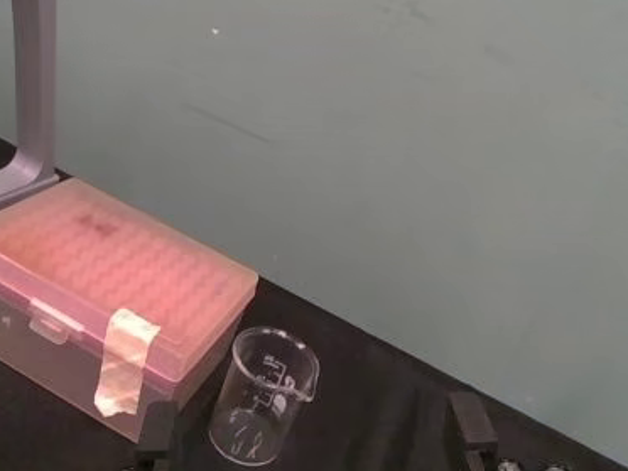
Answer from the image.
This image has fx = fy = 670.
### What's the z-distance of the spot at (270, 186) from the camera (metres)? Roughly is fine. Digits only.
0.70

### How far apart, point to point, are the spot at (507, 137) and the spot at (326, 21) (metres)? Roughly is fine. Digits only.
0.20

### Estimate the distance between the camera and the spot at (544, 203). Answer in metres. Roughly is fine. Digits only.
0.62

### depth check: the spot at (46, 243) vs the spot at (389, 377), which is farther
spot at (389, 377)

